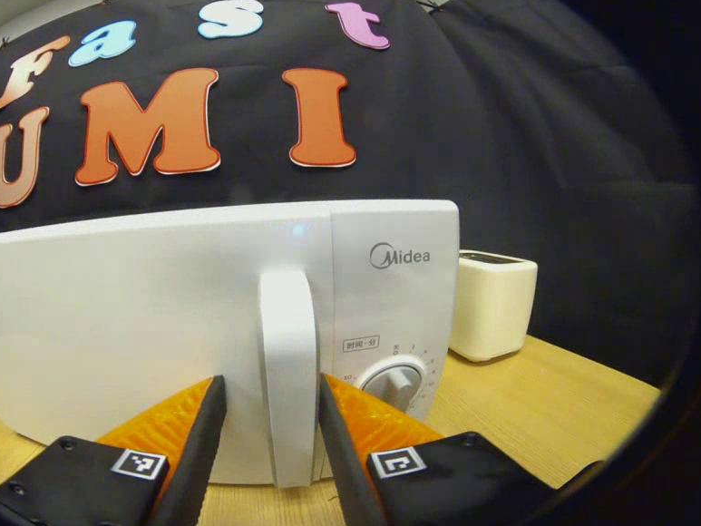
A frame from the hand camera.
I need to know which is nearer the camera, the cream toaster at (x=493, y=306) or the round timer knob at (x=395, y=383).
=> the round timer knob
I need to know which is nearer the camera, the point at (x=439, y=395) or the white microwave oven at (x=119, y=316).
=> the white microwave oven at (x=119, y=316)
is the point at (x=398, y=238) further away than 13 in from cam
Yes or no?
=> no
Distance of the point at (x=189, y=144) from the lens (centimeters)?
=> 52.2 cm
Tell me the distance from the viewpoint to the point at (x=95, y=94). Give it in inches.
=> 15.4 in
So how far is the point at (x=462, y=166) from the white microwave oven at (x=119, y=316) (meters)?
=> 0.718 m
